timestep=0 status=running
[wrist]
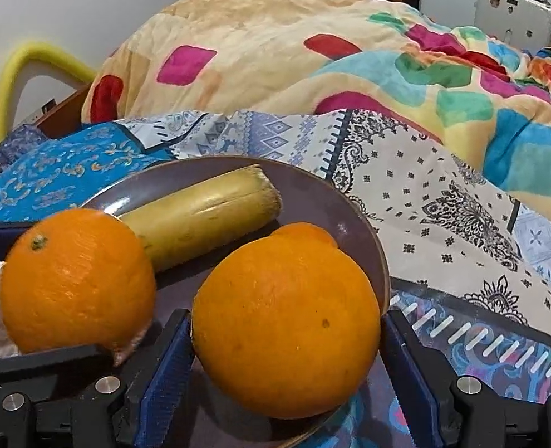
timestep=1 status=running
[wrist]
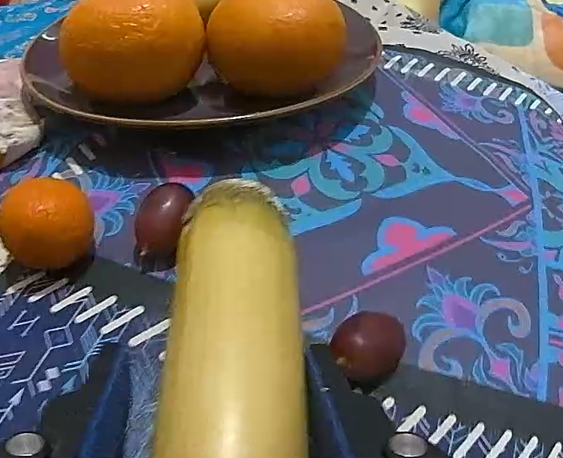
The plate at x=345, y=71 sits 0.214 m from the camera.
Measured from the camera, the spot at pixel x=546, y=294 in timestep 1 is 0.154 m away.
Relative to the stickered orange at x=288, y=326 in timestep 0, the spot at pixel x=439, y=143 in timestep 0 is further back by 0.235 m.
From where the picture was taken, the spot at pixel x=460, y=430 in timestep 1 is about 0.119 m away.
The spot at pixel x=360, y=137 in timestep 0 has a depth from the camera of 0.303 m.
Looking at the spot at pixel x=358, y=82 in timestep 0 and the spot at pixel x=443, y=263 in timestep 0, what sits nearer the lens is the spot at pixel x=443, y=263 in timestep 0.
